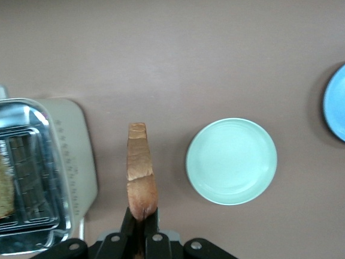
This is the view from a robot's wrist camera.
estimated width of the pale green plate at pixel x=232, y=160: 20.3 cm
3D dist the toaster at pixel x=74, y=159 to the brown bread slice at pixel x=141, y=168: 28.5 cm
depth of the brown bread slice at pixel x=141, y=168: 16.1 cm
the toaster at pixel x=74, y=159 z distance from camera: 41.1 cm
